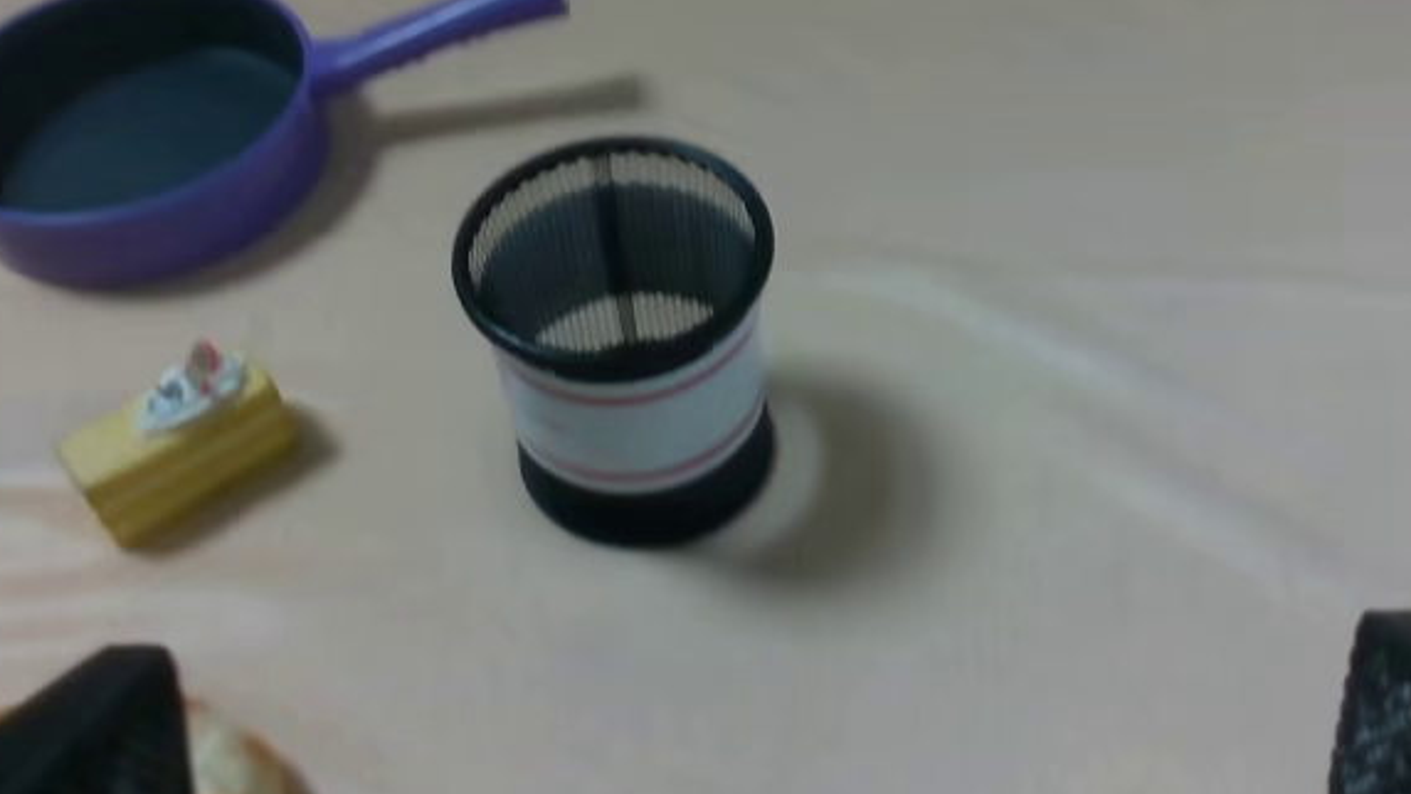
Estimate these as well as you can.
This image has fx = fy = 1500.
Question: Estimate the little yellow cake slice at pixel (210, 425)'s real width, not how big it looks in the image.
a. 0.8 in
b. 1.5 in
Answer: b.

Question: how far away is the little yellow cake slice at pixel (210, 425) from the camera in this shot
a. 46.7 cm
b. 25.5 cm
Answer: a.

